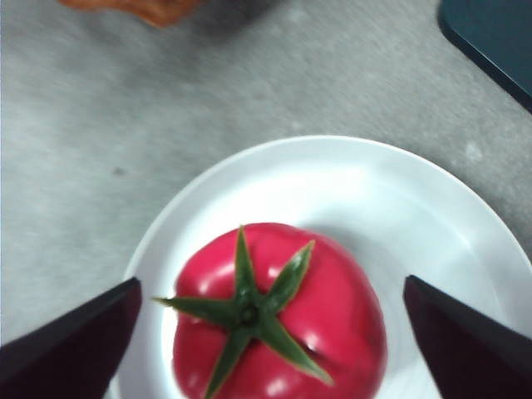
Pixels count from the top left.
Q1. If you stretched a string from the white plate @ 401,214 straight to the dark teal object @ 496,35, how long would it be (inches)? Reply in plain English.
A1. Around 4.1 inches, point to point.

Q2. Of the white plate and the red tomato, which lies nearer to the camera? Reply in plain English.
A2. That would be the red tomato.

